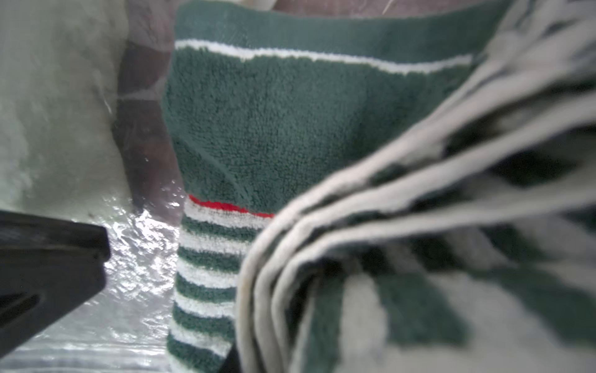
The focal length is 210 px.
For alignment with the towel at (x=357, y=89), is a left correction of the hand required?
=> No
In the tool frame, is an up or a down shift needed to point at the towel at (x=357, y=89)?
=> up
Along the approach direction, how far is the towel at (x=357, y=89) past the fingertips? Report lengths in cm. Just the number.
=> 1.8
